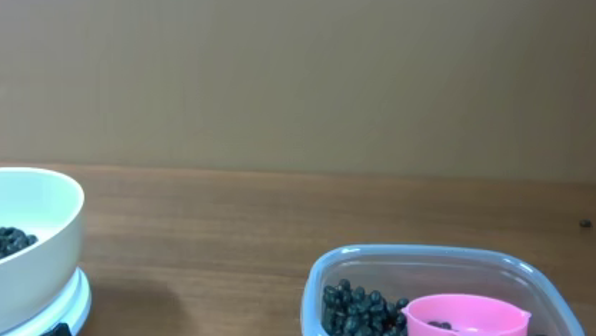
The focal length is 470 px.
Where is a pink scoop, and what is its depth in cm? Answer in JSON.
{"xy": [483, 318], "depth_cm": 31.7}
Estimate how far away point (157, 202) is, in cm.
55.6
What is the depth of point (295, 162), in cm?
63.8
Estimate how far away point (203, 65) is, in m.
0.59
